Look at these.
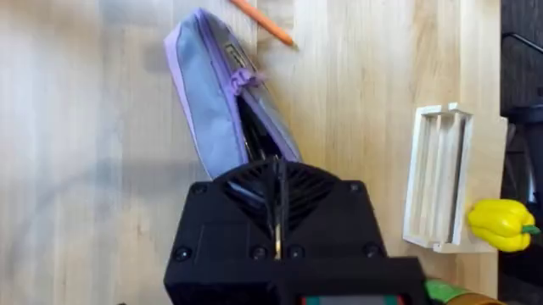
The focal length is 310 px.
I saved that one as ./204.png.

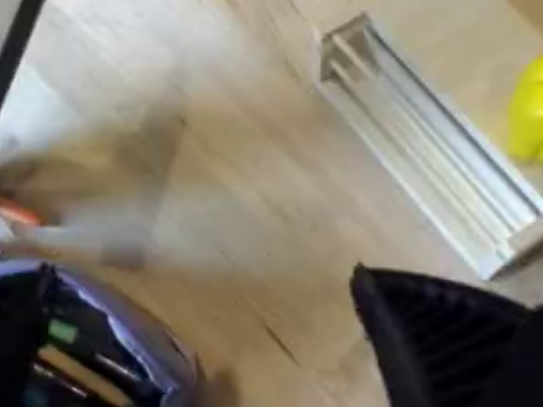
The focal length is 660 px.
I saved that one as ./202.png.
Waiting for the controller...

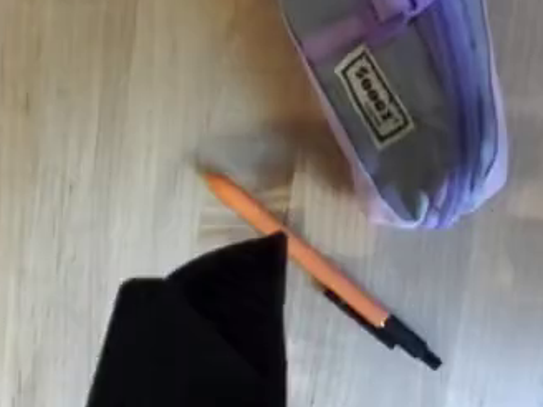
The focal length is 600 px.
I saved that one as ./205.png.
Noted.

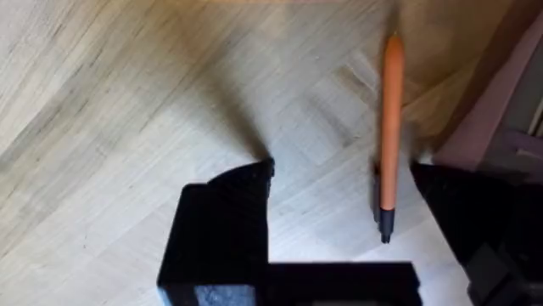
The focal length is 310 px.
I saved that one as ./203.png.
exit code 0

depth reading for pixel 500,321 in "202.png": 0.147 metres.
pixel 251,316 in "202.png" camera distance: 0.427 metres.
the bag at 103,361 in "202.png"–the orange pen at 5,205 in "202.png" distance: 0.139 metres.
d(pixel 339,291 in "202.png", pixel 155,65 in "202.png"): 0.220 metres.
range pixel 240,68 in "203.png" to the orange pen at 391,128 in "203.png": 0.095 metres.
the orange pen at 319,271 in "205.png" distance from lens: 0.298 metres.
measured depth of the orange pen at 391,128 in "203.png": 0.184 metres.
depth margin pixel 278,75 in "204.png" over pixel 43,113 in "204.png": 0.081 metres.
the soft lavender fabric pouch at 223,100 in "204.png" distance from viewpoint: 0.270 metres.
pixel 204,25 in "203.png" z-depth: 0.160 metres.
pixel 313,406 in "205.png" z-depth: 0.308 metres.
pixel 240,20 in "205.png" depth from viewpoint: 0.307 metres.
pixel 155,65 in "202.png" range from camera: 0.498 metres.
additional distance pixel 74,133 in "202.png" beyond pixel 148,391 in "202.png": 0.100 metres.
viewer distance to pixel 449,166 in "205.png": 0.226 metres.
